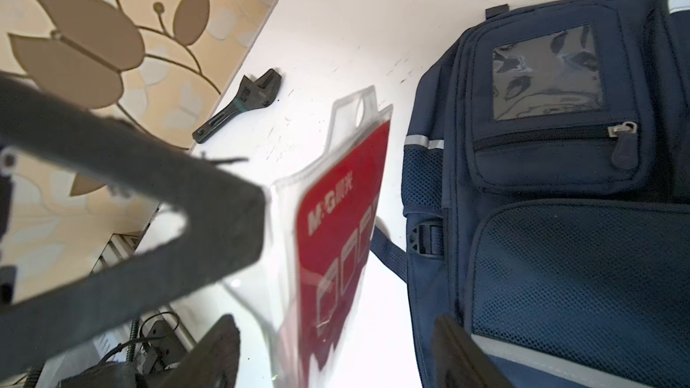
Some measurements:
Q1. If the pocket at (560, 127) were pushed toward the left edge of the photo, would it get horizontally farther from the dark wrench at (256, 93)?
A1. no

Q2. If the wrist camera were aimed at the zip at (624, 132), which way should it pan to aim at the dark wrench at (256, 93), right or left?
A2. left

Q3. To get the zip at (624, 132) farther from the gripper, should someone slide it left or right in the camera image?
A3. right

Q4. If you cut the picture in two and binned the half with the part of the bag at (583, 103), which half, right or left, did you bin?
A4. right

